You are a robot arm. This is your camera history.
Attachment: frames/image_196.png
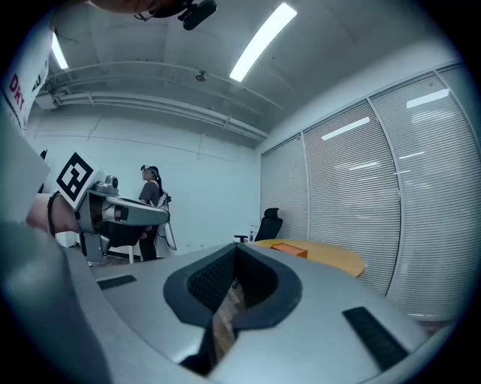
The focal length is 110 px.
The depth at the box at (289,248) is 0.77m.
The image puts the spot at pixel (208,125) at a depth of 2.40m.
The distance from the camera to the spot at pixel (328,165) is 1.25m.
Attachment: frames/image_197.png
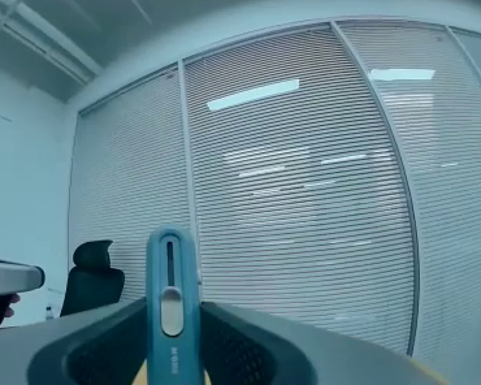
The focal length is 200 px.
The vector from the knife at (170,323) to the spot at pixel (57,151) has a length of 2.12m.
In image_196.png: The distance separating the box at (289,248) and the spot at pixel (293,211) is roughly 1.02m.
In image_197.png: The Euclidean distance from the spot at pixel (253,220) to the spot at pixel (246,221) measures 0.04m.
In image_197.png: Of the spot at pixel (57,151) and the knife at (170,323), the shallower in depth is the knife at (170,323).
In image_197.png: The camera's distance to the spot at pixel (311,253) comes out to 0.91m.
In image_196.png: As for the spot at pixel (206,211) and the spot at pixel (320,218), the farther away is the spot at pixel (206,211).
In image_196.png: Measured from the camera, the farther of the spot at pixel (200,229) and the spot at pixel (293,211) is the spot at pixel (200,229).
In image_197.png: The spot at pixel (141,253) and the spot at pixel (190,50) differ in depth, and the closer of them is the spot at pixel (141,253).
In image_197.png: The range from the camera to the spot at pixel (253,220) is 0.98m.
